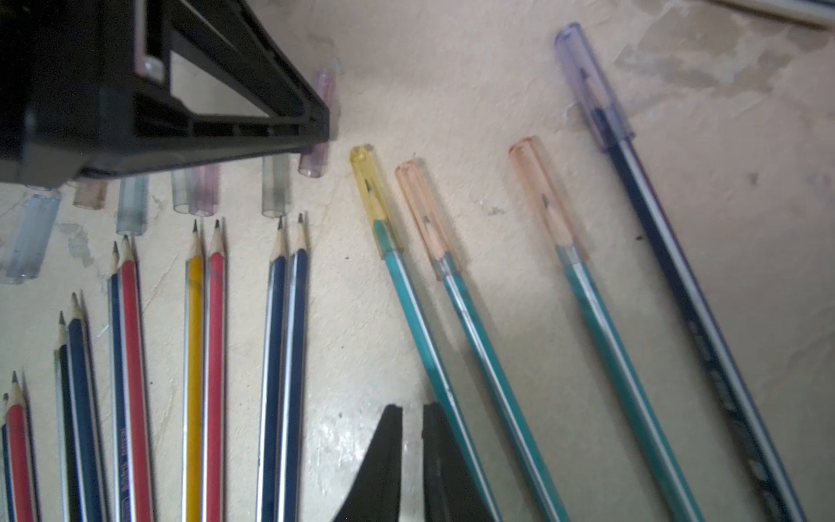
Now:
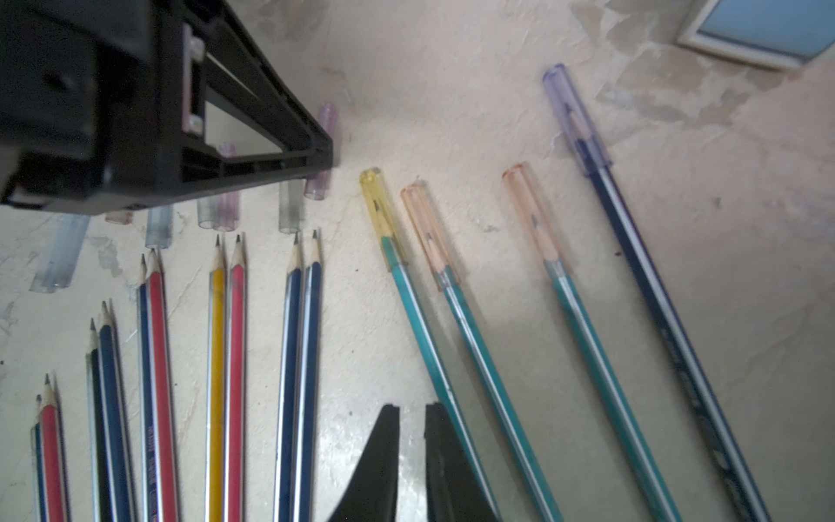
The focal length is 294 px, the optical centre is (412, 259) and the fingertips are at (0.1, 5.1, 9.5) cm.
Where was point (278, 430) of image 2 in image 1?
[260, 433]
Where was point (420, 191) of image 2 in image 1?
[417, 169]
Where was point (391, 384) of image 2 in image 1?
[385, 383]
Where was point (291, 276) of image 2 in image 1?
[274, 265]
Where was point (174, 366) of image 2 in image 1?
[149, 363]
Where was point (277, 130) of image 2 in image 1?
[264, 93]
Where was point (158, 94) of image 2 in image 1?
[101, 25]
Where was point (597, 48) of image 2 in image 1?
[616, 6]
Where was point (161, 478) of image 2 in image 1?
[134, 484]
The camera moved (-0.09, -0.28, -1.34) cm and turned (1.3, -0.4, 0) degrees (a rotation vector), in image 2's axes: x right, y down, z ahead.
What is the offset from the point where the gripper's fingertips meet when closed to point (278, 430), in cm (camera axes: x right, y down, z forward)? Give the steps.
Match in image 1: (260, 433)
Lens distortion: small
Without the rotation = (260, 433) rotated by (-1.3, 0.4, 0) degrees = (261, 441)
Shift in x = 261 - 278 = -17 px
Pixels from centre = 261 - 412 = -151 px
Depth = (focal length × move right - pixels from centre × move ahead) / shift = (294 × (-0.09) - (-151) × (-1.34)) / (-17) = (-26.46 - 202.34) / (-17) = -228.8 / (-17) = 13.5 cm
Right of the camera ≈ -6.1 cm
Down from the camera ≈ 7.4 cm
From the fingertips = (right, down, depth) - fingertips = (-6.1, 7.4, 13.5) - (0.1, 5.1, 9.5) = (-6.2, 2.3, 4.0) cm
Between the fingers? no
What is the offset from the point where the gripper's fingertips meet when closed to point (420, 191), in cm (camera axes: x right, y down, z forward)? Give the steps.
Match in image 1: (417, 169)
Lens distortion: small
Without the rotation = (417, 169) rotated by (-1.3, 0.4, 0) degrees = (419, 176)
Shift in y = 176 - 191 = -15 px
Pixels from centre = 176 - 259 = -83 px
Depth = (focal length × move down - pixels from centre × move ahead) / shift = (294 × (-0.28) - (-83) × (-1.34)) / (-15) = (-82.32 - 111.22) / (-15) = -193.54 / (-15) = 12.9 cm
Right of the camera ≈ 0.3 cm
Down from the camera ≈ -2.8 cm
From the fingertips = (right, down, depth) - fingertips = (0.3, -2.8, 12.9) - (0.1, 5.1, 9.5) = (0.2, -7.9, 3.4) cm
Between the fingers? no
